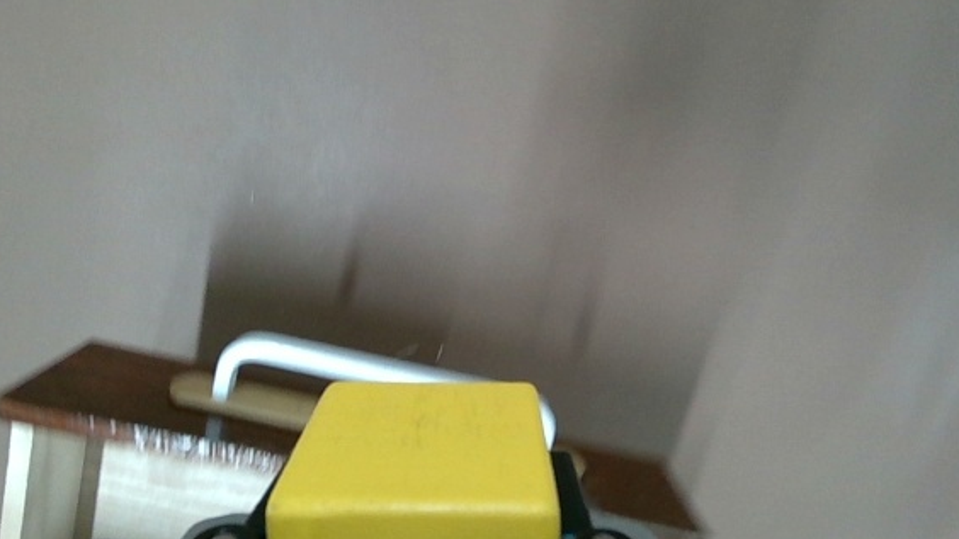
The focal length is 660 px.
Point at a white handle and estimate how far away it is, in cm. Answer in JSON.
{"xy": [276, 351], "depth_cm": 32.0}
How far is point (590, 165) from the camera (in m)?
0.45
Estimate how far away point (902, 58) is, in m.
0.44
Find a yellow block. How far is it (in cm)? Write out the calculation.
Location: (415, 521)
Edge pixels: (267, 517), (558, 517)
Size in the image = 558 - 267 = 291 px
Real size ≈ 5.2 cm
Distance = focal length * real size / size in the image = 660 * 5.2 / 291 = 11.8 cm
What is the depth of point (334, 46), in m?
0.43
